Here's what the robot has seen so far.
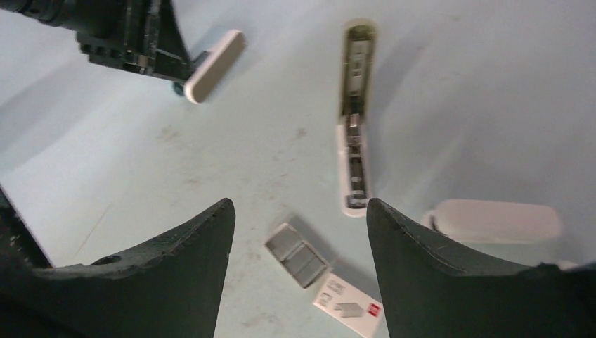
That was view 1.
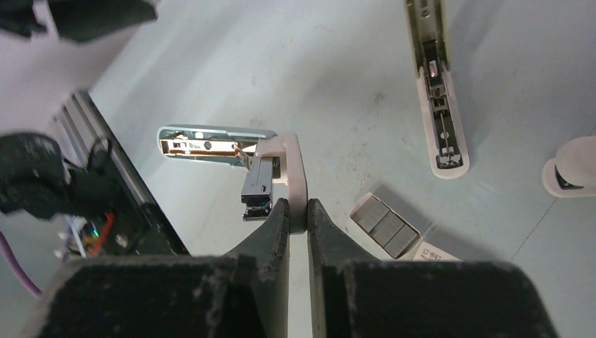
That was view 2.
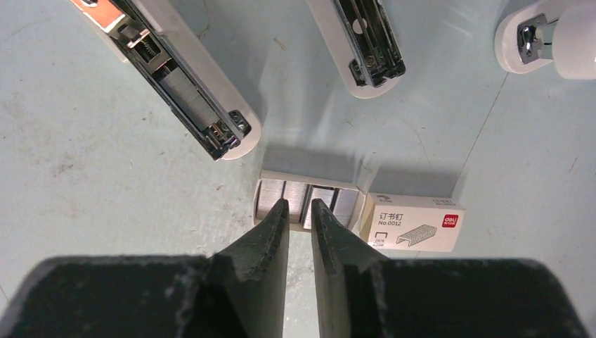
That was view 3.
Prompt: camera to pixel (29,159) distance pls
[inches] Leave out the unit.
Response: 6.3

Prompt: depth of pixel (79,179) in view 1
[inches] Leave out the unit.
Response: 12.6

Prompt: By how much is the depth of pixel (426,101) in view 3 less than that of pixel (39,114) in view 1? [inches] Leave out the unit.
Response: 7.6

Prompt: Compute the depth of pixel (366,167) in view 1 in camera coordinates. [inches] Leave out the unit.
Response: 11.3

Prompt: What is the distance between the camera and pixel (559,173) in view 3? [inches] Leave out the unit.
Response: 7.2

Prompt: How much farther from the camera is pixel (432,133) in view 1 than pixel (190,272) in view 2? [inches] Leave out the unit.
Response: 11.5

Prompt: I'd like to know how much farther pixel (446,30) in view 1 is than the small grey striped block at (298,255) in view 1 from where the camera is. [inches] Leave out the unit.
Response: 4.5

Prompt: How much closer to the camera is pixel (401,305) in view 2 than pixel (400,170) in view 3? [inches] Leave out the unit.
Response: 5.7

